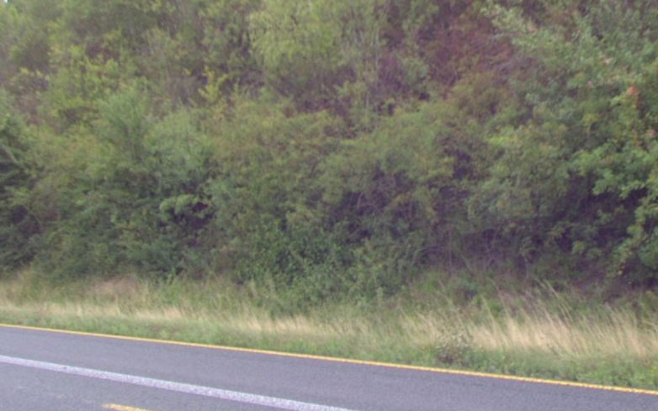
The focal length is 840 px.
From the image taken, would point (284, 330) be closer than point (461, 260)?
Yes

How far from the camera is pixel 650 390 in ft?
27.4

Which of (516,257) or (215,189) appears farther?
(215,189)

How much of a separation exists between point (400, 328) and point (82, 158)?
13210 millimetres

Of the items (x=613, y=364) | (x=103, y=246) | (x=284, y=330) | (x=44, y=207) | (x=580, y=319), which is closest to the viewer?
(x=613, y=364)

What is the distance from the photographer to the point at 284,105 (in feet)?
69.5

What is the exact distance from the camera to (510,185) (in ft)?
42.0

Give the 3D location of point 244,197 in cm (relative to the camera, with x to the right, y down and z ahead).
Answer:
(-178, -18, 1807)

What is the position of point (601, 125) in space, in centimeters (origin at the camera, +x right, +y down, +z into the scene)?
(448, -128, 1369)

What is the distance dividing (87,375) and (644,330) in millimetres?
7075

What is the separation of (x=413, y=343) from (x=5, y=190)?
1833cm

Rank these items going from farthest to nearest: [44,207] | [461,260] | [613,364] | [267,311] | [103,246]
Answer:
[44,207]
[103,246]
[267,311]
[461,260]
[613,364]

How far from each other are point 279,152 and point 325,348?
21.4 feet

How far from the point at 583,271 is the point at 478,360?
3879 mm

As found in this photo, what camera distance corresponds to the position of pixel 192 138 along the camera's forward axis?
20671mm

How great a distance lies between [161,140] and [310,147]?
5454mm

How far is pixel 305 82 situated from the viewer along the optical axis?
872 inches

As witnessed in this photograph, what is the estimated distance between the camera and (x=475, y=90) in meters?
17.0

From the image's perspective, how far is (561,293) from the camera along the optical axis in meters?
13.2

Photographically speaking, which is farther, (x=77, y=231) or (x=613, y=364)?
(x=77, y=231)

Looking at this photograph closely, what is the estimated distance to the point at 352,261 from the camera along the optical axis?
1649 cm

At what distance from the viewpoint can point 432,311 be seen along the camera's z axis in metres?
14.1

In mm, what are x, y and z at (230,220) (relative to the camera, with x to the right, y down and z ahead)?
(-2157, 330, 18757)
